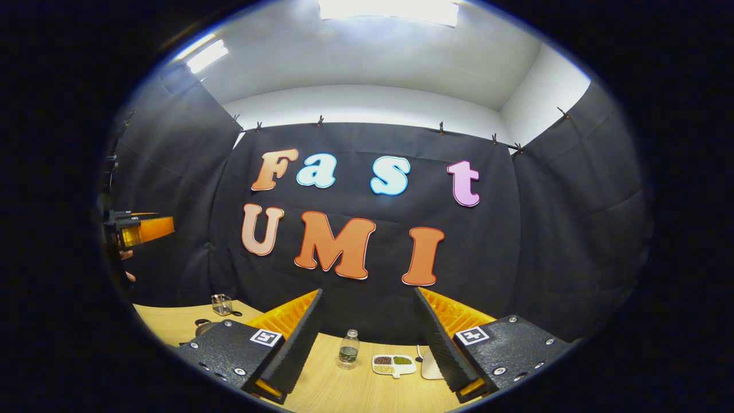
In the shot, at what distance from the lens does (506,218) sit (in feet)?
2.387

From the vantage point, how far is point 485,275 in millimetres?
663

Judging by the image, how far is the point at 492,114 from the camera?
1923 mm

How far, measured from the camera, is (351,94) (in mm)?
1908

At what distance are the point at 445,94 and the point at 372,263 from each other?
2809 mm

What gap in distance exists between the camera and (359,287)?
2.357ft

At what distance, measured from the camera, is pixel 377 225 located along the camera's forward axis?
78.4 centimetres

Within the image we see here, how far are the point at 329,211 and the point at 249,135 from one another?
3.064ft

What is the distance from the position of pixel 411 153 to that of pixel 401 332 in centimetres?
98.6

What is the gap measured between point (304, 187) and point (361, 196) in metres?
0.293

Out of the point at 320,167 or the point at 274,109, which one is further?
the point at 274,109

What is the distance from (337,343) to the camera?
1.865 ft

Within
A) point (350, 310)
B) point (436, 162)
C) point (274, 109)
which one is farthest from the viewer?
point (274, 109)

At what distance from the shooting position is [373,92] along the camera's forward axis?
1.938m

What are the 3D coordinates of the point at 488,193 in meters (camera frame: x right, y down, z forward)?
(0.609, -0.099, 0.784)

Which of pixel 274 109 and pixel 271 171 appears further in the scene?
pixel 274 109

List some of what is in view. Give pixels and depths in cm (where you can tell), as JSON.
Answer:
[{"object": "clear holder", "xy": [221, 304]}, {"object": "black cloth wall", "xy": [573, 229]}, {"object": "small bottle", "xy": [348, 349], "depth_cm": 37.4}, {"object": "divided dish", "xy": [394, 364]}]

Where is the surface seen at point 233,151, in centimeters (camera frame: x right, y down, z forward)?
(-94.6, -47.5, 96.7)
